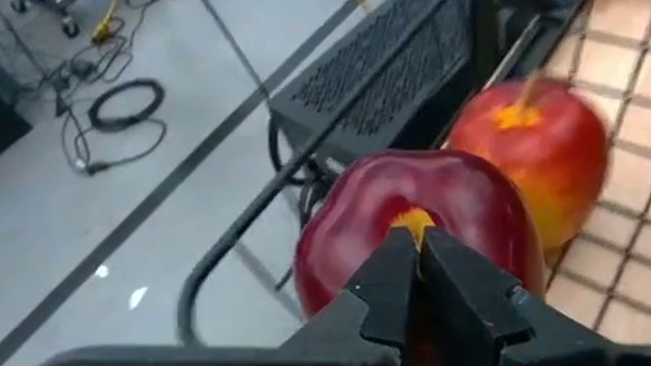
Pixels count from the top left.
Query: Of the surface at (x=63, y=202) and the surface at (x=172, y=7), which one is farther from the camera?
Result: surface at (x=172, y=7)
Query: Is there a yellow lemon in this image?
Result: no
